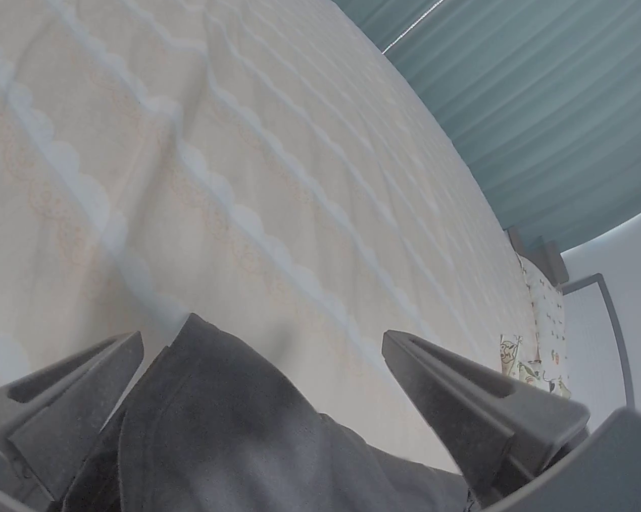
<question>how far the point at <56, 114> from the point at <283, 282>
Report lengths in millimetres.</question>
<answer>177 mm</answer>
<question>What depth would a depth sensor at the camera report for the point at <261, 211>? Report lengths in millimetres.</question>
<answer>175 mm</answer>
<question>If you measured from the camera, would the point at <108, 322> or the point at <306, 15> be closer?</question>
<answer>the point at <108, 322></answer>
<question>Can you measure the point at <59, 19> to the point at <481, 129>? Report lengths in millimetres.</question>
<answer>1681 mm</answer>
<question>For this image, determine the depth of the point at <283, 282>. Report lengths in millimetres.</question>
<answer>172 mm</answer>
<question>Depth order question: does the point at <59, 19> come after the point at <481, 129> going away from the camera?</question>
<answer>no</answer>
